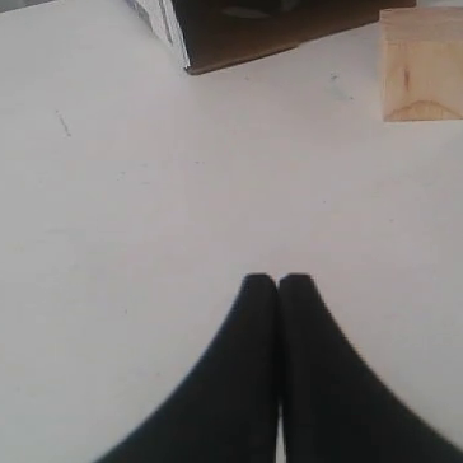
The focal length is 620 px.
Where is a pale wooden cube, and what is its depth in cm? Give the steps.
Position in the image: (431, 41)
Edge pixels: (429, 8), (429, 120)
Span in the image = 120 - 8 = 112 px
Real span ≈ 8.1 cm
Distance from the camera = focal length × real span / span in the image = 620 × 8.1 / 112 = 44.8 cm
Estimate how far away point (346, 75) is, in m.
0.513
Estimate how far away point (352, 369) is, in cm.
8.3
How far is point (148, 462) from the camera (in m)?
0.063
